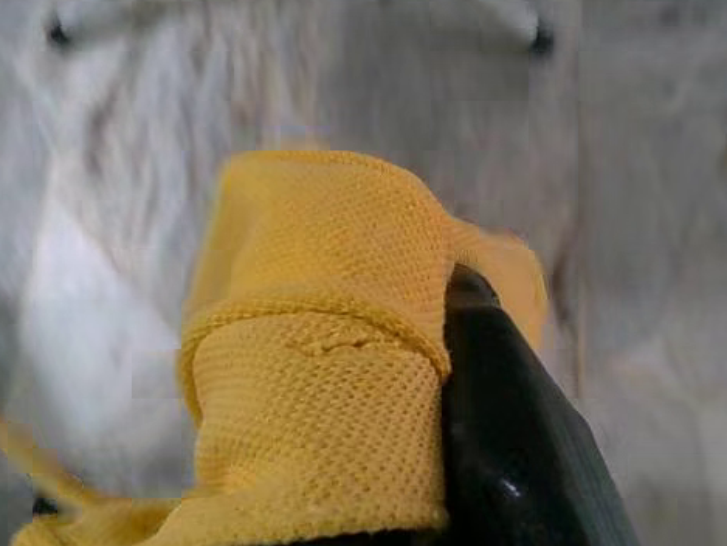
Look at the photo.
The depth of the spot at (42,233) is 76 cm.
The spot at (87,205) and the spot at (42,233) sit about 7 cm from each other.
The distance from the camera to the spot at (473,151) is 78 cm.
As the crow flies, the spot at (591,363) to the spot at (702,247) is 20 cm.
Along the camera's viewing axis, the spot at (702,247) is 77 cm out.
Straight-line distance, the spot at (138,213) to the spot at (473,151): 42 cm.
The spot at (411,138) appears at a camera distance of 79 cm.
